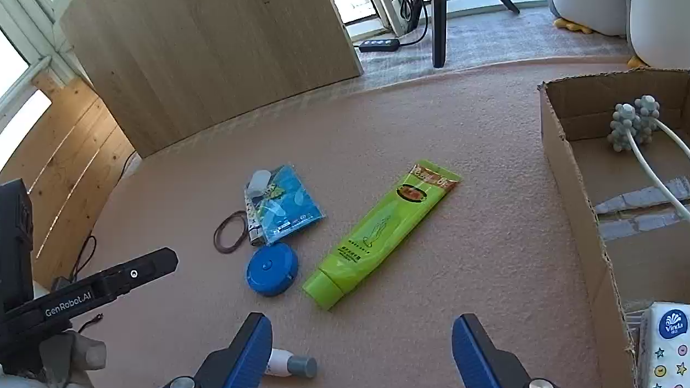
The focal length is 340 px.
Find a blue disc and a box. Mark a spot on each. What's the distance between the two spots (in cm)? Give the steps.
Blue disc: at (271, 270), depth ≈ 28.6 cm
Box: at (576, 201), depth ≈ 18.0 cm
Difference across the image ≈ 21.8 cm
Depth difference = 28.6 − 18.0 = 10.6 cm
Straight-line distance = √(difference across the image² + depth difference²) = √(21.8² + 10.6²) = 24.2 cm
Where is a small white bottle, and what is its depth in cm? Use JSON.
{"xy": [293, 363], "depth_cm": 22.5}
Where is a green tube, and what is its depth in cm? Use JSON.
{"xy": [379, 232], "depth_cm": 26.3}
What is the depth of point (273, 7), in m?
0.382
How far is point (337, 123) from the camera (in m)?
0.392
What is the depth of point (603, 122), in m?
0.221
